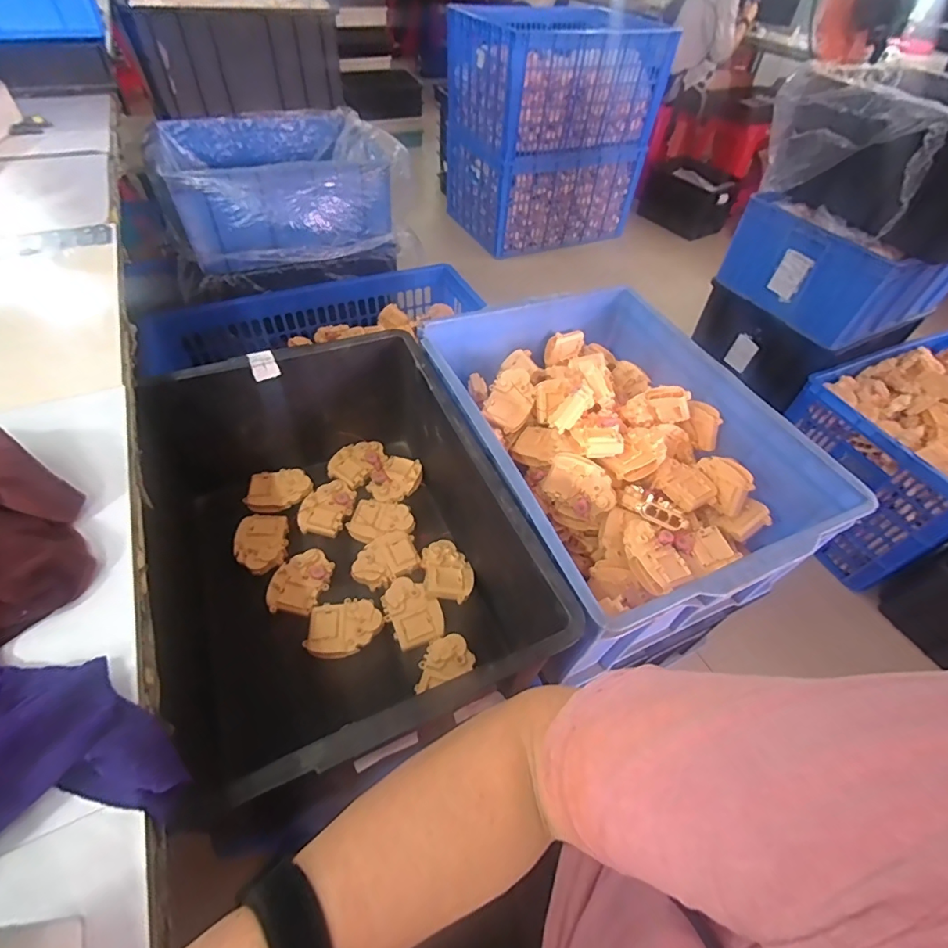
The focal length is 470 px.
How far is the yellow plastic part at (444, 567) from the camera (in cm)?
68.1
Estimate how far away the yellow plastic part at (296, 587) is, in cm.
65.9
